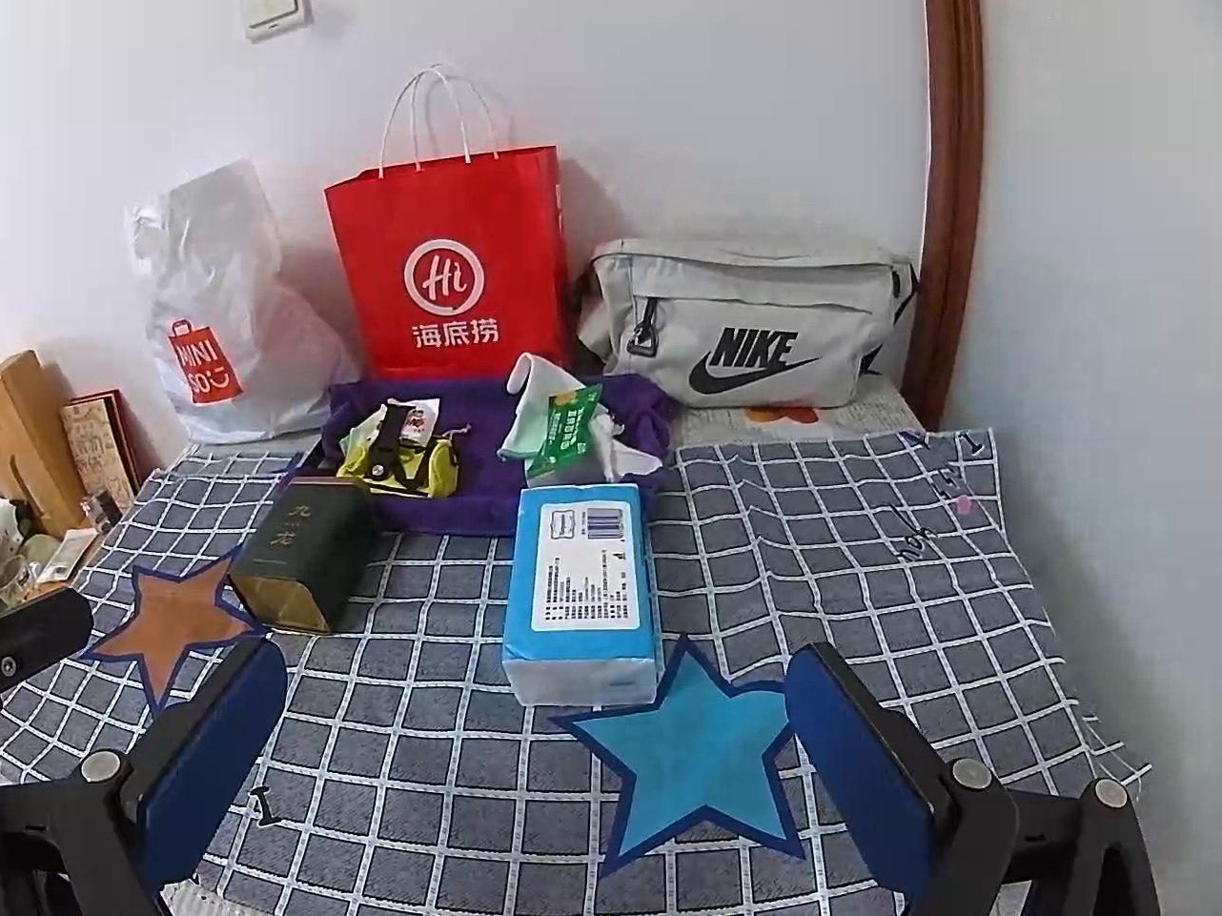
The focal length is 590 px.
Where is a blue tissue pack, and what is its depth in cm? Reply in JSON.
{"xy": [580, 632], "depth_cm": 33.5}
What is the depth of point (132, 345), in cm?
78.5
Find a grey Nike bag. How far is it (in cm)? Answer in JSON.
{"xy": [728, 322], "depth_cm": 56.4}
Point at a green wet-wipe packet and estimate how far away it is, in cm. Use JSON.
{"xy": [570, 413], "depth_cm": 53.5}
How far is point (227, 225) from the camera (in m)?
0.49
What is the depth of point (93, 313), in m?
0.75
